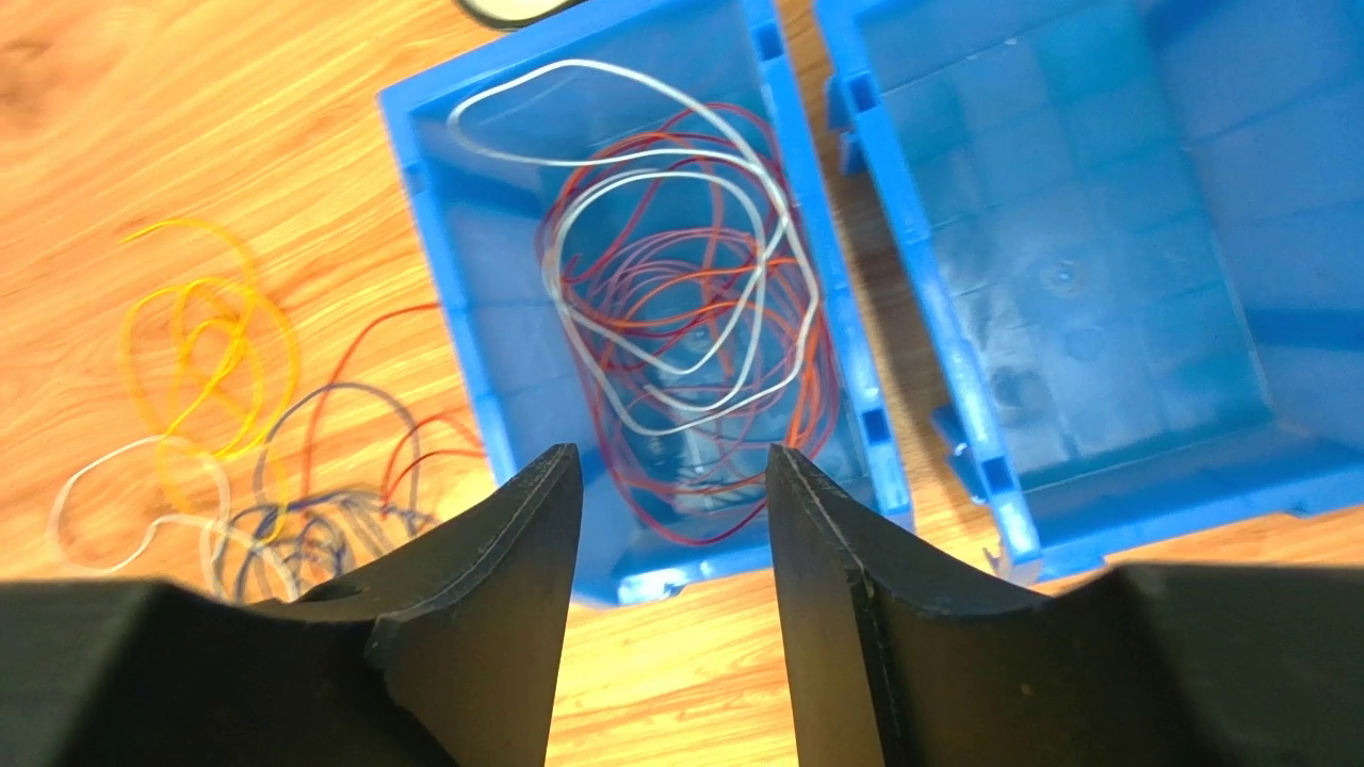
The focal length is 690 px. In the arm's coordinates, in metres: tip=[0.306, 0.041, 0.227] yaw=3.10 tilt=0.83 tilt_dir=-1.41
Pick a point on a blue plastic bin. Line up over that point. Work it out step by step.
Blue plastic bin: pixel (1110, 142)
Where the gripper would land: (762, 383)
Error right in the picture ≈ 0.157 m
Error up in the picture ≈ 0.110 m
Picture right, in the arm's axes = (cos(yaw), sin(yaw)) = (cos(3.10), sin(3.10)) = (-0.999, 0.042)
Picture up, in the arm's axes = (-sin(yaw), cos(yaw)) = (-0.042, -0.999)
Move = error right * picture right + error up * picture up = 0.157 * (-0.999, 0.042) + 0.110 * (-0.042, -0.999) = (-0.161, -0.103) m
New position = tip + move = (0.306, 0.041) + (-0.161, -0.103) = (0.145, -0.062) m
Length of the move = sqrt((-0.161)^2 + (-0.103)^2) = 0.191 m
Lined up already (within 0.02 m)? 0.191 >= 0.02, so no
